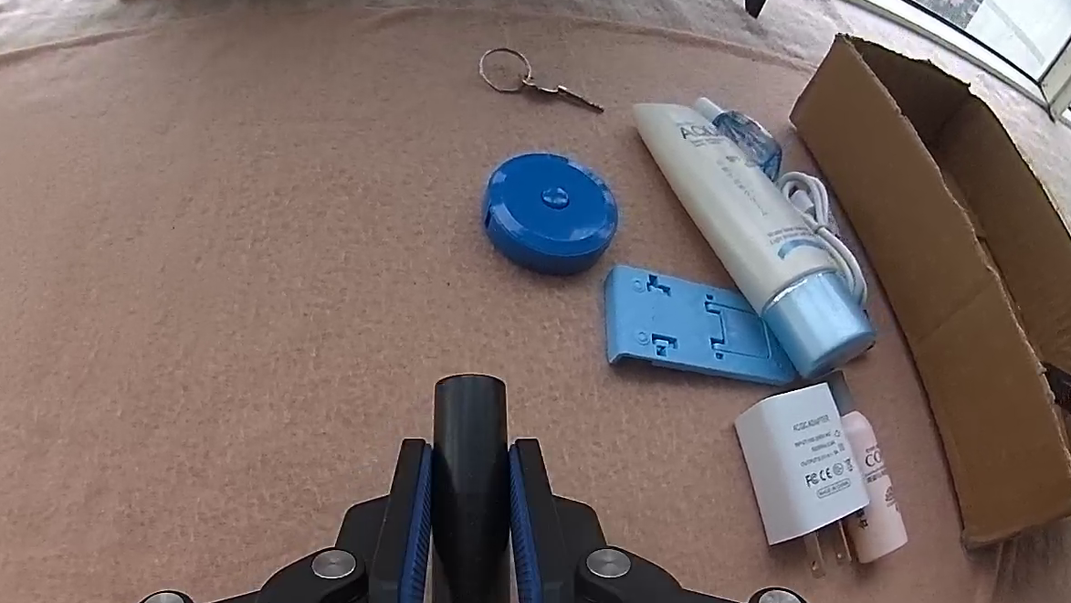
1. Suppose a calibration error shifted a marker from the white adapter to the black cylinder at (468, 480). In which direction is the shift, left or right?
left
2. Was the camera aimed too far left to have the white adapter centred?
yes
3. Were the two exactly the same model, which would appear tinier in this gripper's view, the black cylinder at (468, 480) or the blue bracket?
the blue bracket
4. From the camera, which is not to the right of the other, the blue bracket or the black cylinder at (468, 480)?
the black cylinder
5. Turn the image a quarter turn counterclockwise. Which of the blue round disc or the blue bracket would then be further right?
the blue bracket
